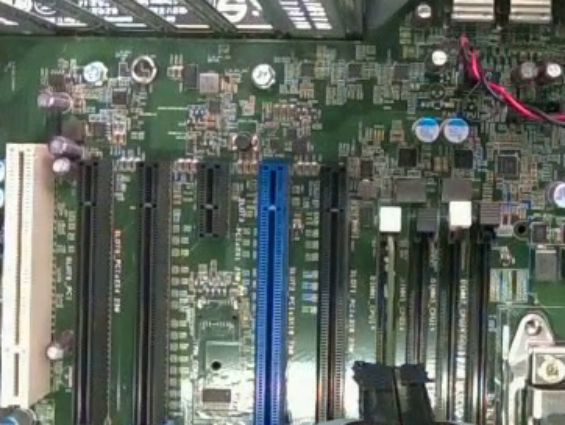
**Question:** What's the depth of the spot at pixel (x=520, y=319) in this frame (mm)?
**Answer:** 202 mm

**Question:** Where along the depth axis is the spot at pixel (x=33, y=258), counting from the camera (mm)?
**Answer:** 215 mm

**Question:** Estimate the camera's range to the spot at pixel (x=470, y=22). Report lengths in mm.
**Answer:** 184 mm

